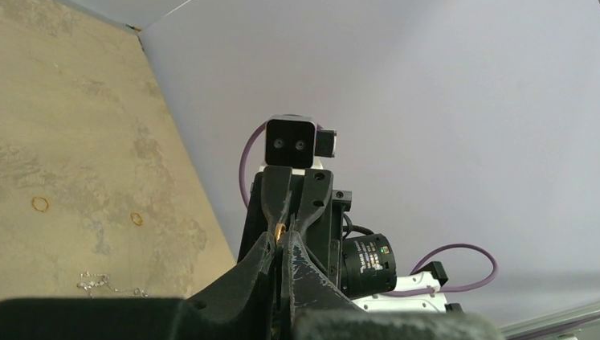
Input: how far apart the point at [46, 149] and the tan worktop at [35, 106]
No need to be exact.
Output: 3in
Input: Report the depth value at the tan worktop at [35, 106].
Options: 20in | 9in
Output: 20in
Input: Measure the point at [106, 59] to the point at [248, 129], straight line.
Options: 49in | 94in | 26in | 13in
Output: 13in
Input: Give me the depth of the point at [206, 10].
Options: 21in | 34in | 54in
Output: 34in
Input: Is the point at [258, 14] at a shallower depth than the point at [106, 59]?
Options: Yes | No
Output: No
